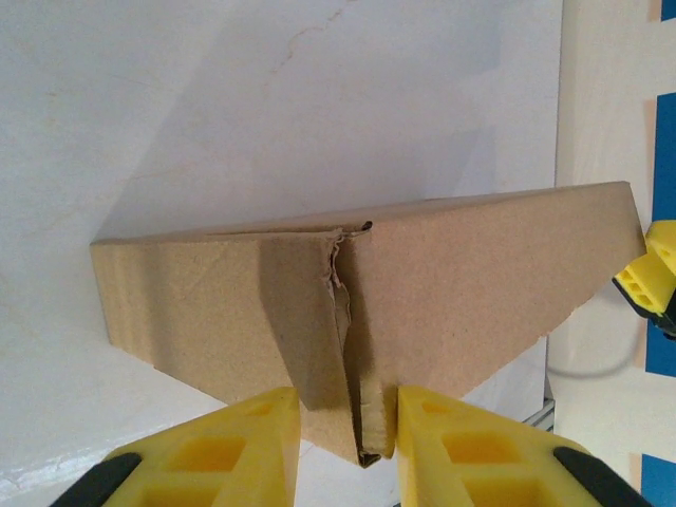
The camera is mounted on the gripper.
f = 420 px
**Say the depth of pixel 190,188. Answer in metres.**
0.224 metres

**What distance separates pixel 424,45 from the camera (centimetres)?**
38.4 centimetres

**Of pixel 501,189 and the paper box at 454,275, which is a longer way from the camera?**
Pixel 501,189

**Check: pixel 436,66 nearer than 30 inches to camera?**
Yes

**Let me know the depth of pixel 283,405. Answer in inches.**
3.2 inches

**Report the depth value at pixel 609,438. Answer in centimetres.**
65.5 centimetres

